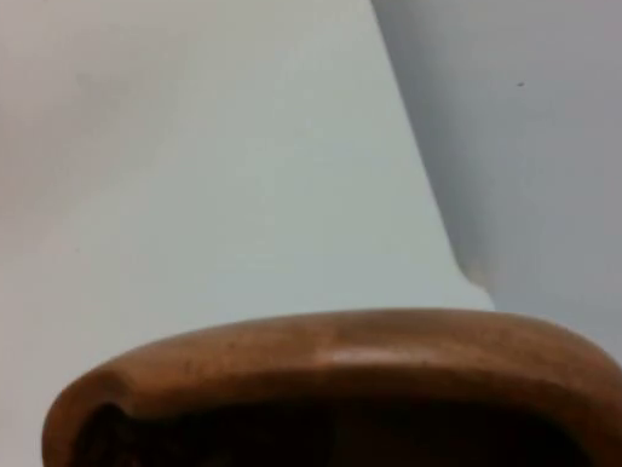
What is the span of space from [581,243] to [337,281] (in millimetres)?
192

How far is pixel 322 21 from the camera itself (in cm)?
49.9

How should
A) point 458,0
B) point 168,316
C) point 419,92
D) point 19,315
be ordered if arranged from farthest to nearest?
point 419,92, point 458,0, point 168,316, point 19,315

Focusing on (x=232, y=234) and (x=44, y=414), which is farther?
(x=232, y=234)

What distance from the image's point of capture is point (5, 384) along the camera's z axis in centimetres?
35.2

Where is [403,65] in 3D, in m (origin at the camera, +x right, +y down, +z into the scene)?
(0.071, -0.128, 0.574)

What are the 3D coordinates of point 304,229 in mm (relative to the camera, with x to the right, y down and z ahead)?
(-4, -3, 486)

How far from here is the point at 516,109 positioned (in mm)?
534

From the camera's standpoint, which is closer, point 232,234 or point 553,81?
point 232,234

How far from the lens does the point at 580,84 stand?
49.6cm

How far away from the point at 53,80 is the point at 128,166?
56mm

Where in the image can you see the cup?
(350,369)

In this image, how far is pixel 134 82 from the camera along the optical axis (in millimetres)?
403

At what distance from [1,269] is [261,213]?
6.37 inches

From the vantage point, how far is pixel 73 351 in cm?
37.5

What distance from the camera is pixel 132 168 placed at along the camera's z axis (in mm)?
401

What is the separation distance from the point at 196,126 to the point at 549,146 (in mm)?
257

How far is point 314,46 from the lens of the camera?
49.4 cm
